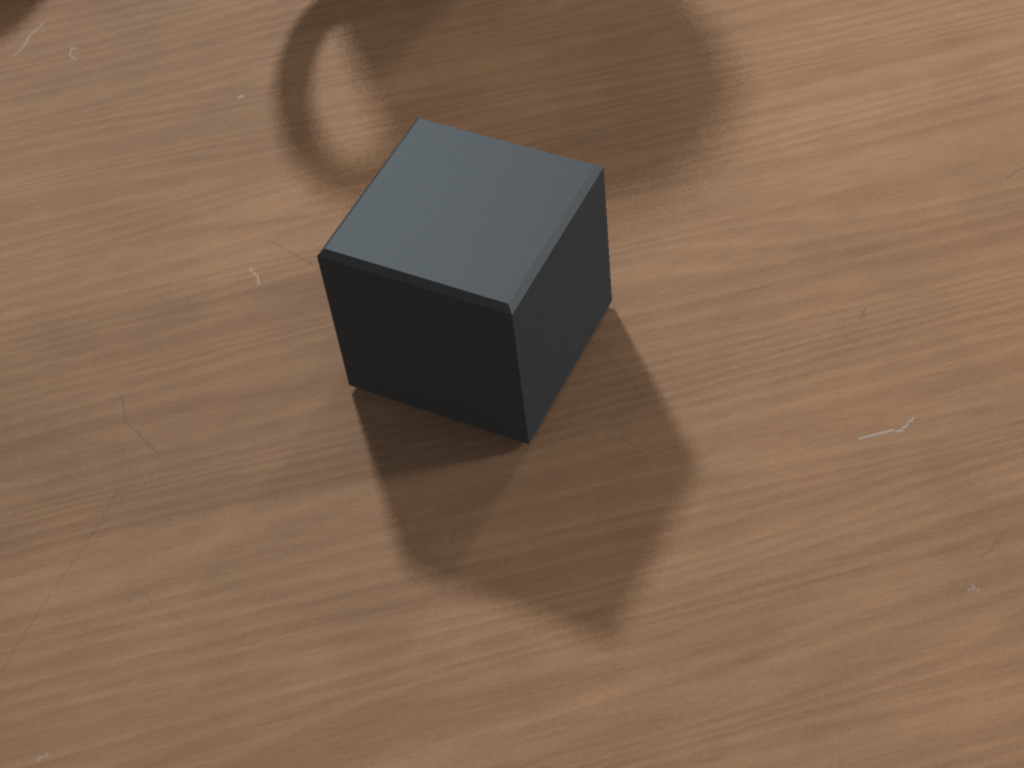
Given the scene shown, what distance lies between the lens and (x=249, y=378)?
42.6 cm

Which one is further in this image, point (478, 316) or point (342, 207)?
point (342, 207)

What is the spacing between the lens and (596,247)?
0.407m

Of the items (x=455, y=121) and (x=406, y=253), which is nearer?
(x=406, y=253)

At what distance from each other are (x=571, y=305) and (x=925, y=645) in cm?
11.0

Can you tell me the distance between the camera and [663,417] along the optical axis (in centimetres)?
40.7

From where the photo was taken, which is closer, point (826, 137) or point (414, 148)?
point (414, 148)

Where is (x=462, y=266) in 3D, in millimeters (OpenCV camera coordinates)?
(-11, -25, 377)

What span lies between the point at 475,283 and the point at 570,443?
0.052 meters

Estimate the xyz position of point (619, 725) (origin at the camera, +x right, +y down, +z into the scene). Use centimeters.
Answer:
(2.2, 7.0, 35.8)

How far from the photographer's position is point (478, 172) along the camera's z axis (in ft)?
1.298

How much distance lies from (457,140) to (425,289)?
1.77 inches

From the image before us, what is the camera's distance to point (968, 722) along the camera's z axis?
0.351 meters

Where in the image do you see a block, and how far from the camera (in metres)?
(470, 277), 0.375 metres

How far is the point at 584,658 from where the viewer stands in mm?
368

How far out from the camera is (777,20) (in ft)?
1.620

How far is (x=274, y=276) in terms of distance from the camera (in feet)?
1.467

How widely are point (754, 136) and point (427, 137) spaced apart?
0.104 m
